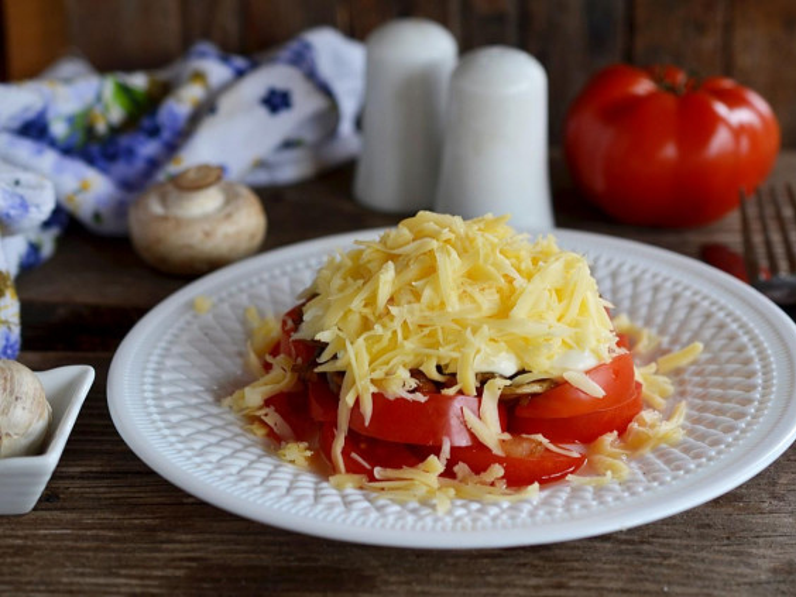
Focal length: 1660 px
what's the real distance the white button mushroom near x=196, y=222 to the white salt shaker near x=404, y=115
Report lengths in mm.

113 mm.

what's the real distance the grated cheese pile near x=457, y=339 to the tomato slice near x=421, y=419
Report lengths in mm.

26 mm.

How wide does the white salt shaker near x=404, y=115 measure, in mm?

33 mm.

